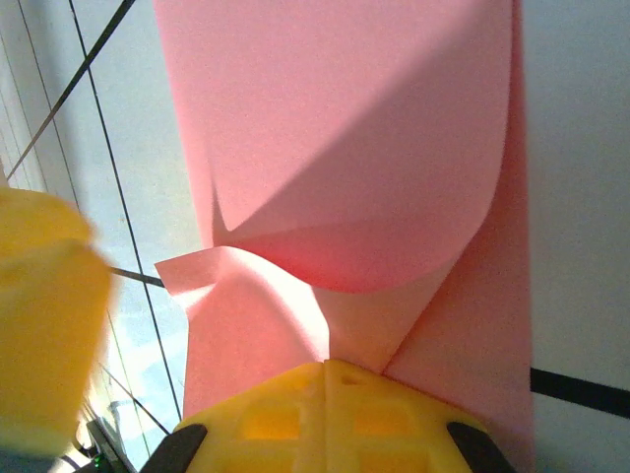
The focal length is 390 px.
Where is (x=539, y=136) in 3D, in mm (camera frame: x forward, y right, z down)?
(49, 29, -13)

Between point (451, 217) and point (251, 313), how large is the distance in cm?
6.5

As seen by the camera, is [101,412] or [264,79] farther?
[101,412]

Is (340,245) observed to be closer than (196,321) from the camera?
Yes

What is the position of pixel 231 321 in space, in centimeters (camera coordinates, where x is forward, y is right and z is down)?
(11.3, -2.4, 2.3)

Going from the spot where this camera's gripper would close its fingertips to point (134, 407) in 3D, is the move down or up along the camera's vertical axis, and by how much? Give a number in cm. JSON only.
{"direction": "down", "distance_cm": 9.0}

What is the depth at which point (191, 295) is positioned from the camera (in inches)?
4.64

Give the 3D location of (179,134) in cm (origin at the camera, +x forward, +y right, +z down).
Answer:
(12.2, -4.3, -3.4)

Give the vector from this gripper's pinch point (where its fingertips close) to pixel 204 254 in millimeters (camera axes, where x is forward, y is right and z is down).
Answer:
(18, -34, -30)

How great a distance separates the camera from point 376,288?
7.6cm

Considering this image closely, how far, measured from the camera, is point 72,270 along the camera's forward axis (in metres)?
0.077

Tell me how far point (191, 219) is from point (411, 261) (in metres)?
0.087

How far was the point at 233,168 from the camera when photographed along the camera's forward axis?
0.339 ft

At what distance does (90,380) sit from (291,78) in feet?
0.244

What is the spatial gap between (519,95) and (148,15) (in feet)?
0.377

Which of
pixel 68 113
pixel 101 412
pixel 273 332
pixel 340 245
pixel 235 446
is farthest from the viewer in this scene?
pixel 101 412

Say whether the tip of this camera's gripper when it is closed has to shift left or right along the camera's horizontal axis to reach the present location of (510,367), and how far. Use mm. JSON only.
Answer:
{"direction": "right", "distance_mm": 28}

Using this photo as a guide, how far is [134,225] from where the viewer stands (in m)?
0.178

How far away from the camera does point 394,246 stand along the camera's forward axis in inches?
2.78

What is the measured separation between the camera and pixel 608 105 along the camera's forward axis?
4.3 cm

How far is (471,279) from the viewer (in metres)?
0.061

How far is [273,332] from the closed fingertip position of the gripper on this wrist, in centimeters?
1.9

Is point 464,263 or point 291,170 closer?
point 464,263

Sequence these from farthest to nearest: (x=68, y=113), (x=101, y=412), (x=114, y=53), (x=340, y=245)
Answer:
(x=101, y=412) → (x=68, y=113) → (x=114, y=53) → (x=340, y=245)

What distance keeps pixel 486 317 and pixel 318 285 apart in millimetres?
38

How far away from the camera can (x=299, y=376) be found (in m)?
0.082

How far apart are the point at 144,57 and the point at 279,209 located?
0.079 m
